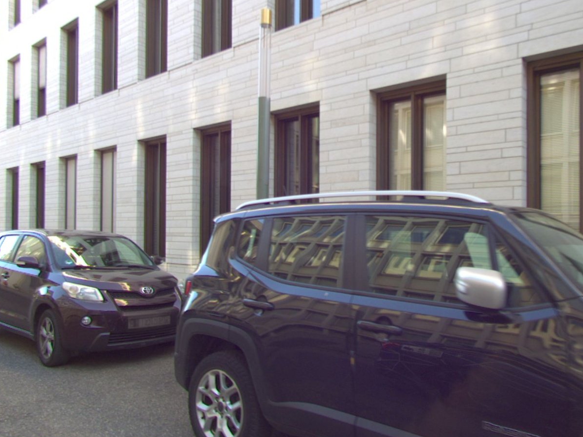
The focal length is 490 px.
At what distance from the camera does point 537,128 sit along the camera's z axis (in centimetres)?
623

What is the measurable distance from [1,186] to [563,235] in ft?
70.7

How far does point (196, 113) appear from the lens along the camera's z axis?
10.9 metres

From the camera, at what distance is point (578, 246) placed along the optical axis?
2.08 meters

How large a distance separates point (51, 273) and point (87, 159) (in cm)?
969

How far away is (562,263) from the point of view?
1980 mm

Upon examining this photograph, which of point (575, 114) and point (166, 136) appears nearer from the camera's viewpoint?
point (575, 114)

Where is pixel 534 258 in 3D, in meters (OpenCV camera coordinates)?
(1.05, 0.17, 2.04)

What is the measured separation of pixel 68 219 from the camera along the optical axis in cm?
1597

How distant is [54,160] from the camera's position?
53.1ft

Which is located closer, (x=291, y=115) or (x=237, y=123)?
(x=291, y=115)

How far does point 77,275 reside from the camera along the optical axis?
5.66 metres

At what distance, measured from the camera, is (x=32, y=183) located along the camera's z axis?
1772 cm

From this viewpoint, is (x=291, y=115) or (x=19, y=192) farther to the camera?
(x=19, y=192)

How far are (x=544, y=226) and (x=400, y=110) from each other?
605 centimetres

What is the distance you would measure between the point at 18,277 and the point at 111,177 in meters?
8.32

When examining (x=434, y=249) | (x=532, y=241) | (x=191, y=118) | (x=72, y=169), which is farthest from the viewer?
(x=72, y=169)

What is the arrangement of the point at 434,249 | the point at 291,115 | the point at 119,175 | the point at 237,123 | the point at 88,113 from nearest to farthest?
1. the point at 434,249
2. the point at 291,115
3. the point at 237,123
4. the point at 119,175
5. the point at 88,113

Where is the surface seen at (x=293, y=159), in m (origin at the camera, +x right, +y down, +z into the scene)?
(0.07, -1.16, 9.82)

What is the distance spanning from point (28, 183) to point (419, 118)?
1511 cm

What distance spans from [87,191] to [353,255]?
1334cm

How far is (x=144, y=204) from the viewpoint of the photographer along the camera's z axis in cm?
1283

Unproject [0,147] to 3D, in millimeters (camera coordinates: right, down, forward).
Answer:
(-11380, -2715, 19794)
